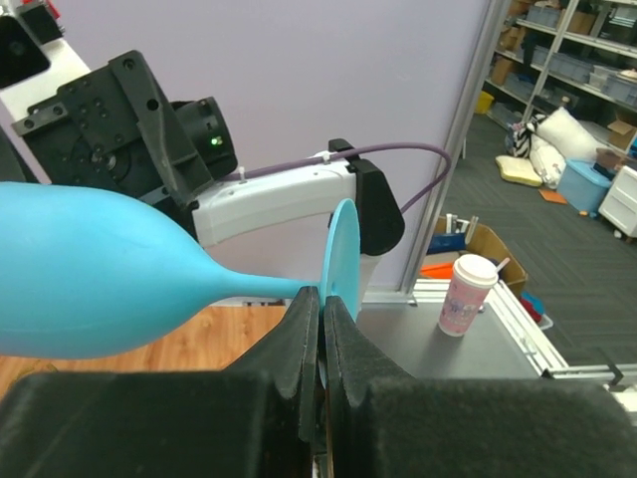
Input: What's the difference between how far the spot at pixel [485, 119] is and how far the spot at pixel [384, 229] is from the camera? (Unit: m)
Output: 5.20 meters
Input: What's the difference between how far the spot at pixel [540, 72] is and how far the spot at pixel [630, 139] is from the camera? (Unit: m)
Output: 0.94 meters
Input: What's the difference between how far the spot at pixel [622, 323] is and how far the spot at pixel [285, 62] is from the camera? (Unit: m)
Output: 1.73 meters
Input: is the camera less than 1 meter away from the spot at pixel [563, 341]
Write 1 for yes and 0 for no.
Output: 0
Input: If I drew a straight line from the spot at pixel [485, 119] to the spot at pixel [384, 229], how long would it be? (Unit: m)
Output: 5.84 meters
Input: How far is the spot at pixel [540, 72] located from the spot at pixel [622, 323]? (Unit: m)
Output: 3.26 meters
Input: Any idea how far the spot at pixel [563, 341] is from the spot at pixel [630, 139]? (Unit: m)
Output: 2.50 meters
